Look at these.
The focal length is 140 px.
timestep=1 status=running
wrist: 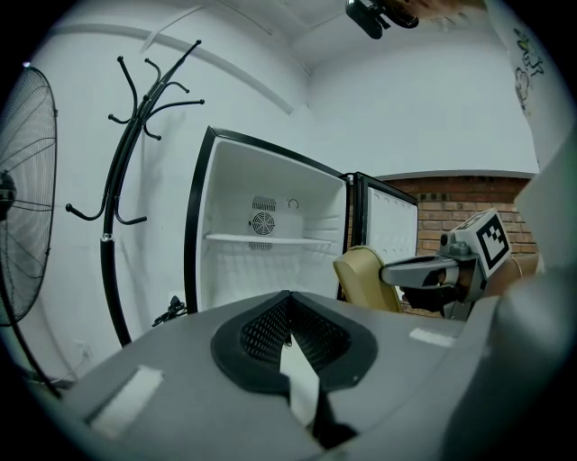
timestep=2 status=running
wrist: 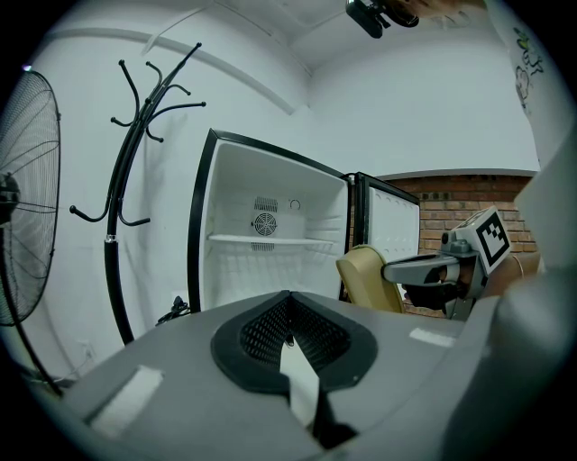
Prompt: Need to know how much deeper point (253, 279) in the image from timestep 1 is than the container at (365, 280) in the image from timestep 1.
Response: 0.291 meters

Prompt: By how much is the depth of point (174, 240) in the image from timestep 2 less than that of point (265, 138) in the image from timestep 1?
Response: 0.314 meters

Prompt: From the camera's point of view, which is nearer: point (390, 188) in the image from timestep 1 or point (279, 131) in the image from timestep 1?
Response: Point (390, 188) in the image from timestep 1

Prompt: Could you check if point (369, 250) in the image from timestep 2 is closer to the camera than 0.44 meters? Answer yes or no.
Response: Yes

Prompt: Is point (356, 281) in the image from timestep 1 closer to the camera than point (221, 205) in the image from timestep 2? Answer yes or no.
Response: Yes

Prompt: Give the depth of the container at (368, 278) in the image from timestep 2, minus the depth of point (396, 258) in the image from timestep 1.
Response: -0.245 meters

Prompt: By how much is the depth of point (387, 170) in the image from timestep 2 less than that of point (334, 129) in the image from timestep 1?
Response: 0.231 meters

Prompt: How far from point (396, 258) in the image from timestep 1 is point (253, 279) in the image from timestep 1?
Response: 0.526 meters

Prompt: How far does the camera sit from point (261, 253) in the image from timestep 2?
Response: 0.478 meters

